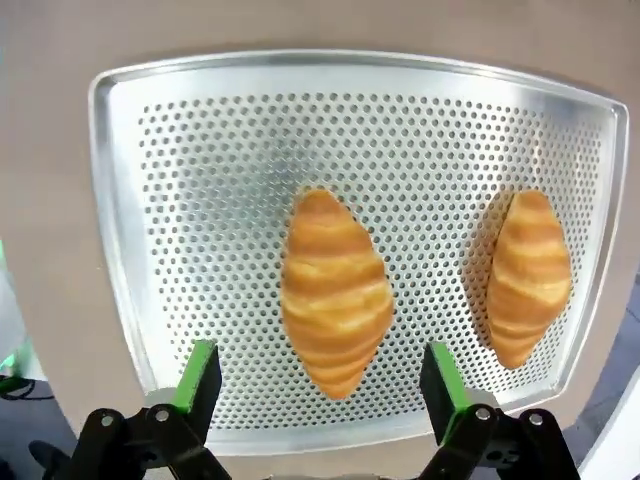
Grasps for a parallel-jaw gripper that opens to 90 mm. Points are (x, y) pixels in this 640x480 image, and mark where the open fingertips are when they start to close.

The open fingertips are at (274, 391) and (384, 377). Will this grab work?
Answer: No

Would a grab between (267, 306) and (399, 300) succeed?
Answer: Yes

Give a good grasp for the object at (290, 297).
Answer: [[263, 308], [402, 303]]

